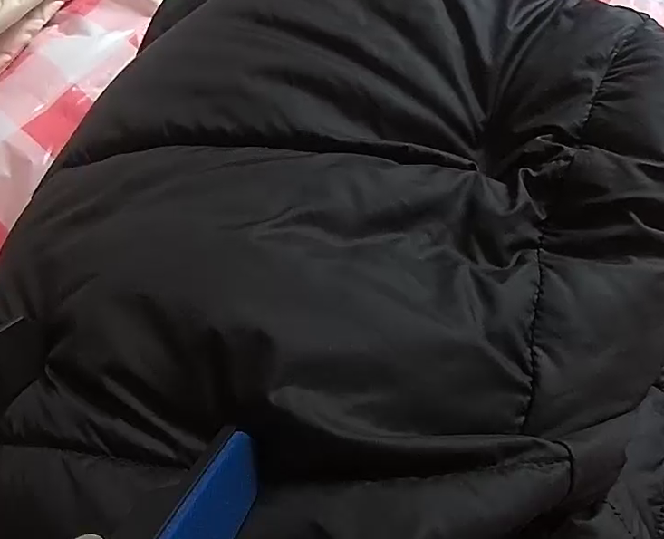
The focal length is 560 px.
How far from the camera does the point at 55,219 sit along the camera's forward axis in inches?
6.64

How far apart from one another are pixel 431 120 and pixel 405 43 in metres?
0.04

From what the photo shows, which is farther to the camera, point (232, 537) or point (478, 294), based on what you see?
point (478, 294)

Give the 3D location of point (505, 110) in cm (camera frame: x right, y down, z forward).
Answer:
(5.6, -5.3, 17.3)

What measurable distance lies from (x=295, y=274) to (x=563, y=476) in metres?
0.07

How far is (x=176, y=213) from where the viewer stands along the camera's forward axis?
151 millimetres

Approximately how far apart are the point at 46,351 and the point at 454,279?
0.383 ft

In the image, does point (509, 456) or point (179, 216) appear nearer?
point (509, 456)

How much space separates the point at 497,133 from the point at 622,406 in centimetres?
9.5

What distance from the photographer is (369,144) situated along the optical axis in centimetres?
17.0

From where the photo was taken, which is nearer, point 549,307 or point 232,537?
point 232,537

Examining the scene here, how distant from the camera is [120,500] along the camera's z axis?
118 mm

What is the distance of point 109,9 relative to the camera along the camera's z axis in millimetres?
420

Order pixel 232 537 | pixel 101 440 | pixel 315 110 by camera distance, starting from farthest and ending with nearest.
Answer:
1. pixel 315 110
2. pixel 101 440
3. pixel 232 537

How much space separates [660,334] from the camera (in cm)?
13.1

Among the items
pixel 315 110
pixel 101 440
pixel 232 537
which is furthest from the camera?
pixel 315 110

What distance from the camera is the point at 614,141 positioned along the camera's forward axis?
0.15 meters

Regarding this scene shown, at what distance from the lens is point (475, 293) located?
5.24 inches

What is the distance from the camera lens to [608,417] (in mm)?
120

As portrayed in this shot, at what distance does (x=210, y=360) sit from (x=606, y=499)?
99mm

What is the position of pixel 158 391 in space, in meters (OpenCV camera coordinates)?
(-0.043, 0.028, 0.128)

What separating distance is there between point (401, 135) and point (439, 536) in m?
0.12

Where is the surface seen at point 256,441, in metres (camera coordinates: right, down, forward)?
(-0.017, 0.036, 0.116)
